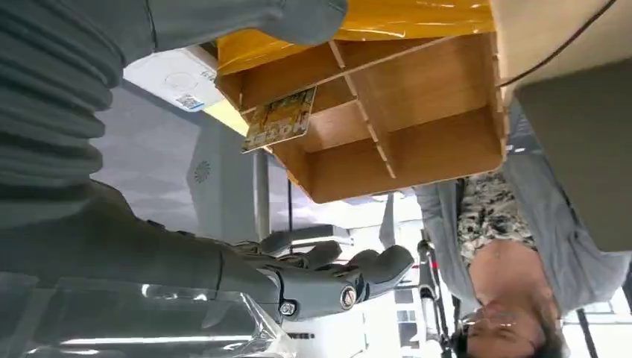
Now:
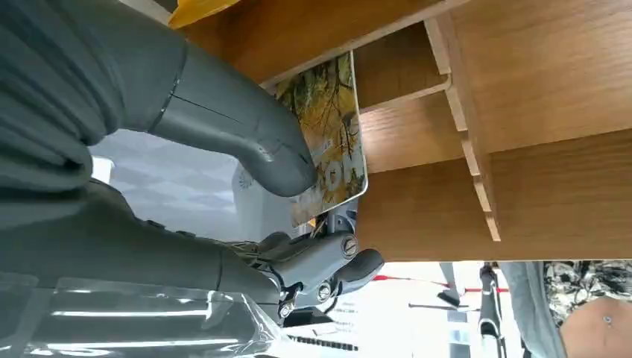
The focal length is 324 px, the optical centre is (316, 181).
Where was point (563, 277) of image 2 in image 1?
[468, 228]
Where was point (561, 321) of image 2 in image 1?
[469, 263]
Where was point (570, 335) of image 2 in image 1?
[475, 271]
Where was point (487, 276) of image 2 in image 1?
[423, 248]
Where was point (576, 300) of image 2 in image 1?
[477, 245]
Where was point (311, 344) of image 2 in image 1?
hidden
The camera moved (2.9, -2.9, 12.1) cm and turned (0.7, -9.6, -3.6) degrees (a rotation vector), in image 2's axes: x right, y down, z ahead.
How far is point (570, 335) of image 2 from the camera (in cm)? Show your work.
Match in image 1: (475, 271)
Lens distortion: small
With the camera's turn undone = (475, 271) rotated by (-0.7, 9.6, 3.6) degrees = (543, 298)
Parallax in y = 298 − 335 = -37 px
Pixels from centre = 298 − 181 = 117 px
Depth = (focal length × move down − pixels from centre × move ahead) ÷ parallax = (324 × (-2.9) − 117 × 12.1) ÷ (-37) = (-939.6 − 1415.7) ÷ (-37) = -2355.3 ÷ (-37) = 63.7 cm
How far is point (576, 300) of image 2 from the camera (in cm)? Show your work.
Match in image 1: (477, 245)
Lens distortion: small
With the camera's turn undone = (477, 245) rotated by (-0.7, 9.6, 3.6) degrees = (547, 269)
Parallax in y = 269 − 300 = -31 px
Pixels from centre = 269 − 181 = 88 px
Depth = (focal length × move down − pixels from centre × move ahead) ÷ parallax = (324 × (-2.9) − 88 × 12.1) ÷ (-31) = (-939.6 − 1064.8) ÷ (-31) = -2004.4 ÷ (-31) = 64.7 cm
